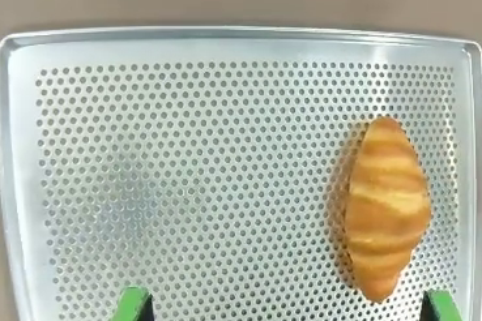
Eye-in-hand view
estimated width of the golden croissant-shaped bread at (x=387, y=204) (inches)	2.6
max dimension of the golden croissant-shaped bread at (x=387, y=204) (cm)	14.2
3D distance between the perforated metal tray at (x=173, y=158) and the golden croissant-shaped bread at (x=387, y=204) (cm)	15.9
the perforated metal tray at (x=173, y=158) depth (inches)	13.1
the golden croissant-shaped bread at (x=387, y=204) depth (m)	0.341
